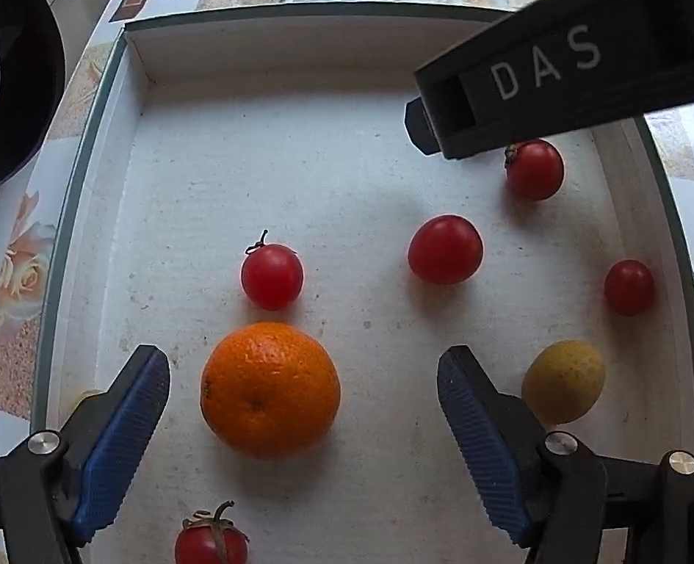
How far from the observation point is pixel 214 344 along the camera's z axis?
0.474 feet

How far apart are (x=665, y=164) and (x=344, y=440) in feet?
0.620

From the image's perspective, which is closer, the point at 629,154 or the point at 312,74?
the point at 629,154

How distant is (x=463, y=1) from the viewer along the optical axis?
19.8cm

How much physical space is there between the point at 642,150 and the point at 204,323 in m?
0.172

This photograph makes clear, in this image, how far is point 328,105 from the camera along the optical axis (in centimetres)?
17.3

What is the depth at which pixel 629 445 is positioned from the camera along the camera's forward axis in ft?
0.449

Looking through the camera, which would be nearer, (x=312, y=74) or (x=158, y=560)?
(x=158, y=560)

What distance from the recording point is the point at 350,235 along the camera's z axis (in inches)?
6.15

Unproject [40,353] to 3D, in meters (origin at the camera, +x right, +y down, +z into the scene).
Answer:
(-0.089, 0.024, 0.110)

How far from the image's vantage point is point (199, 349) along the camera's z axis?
144mm

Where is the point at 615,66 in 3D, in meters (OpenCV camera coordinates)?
(0.034, -0.025, 0.044)

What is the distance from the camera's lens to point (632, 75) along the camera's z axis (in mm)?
43

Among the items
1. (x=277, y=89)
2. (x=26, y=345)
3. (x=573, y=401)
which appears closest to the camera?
(x=573, y=401)

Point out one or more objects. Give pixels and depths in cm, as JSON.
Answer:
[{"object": "white tray", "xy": [123, 202], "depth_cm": 16.0}, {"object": "small yellowish fruit", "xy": [564, 380], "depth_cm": 12.1}]

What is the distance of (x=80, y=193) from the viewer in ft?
0.427

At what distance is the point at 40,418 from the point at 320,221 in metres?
0.114

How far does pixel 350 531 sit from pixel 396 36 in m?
0.182
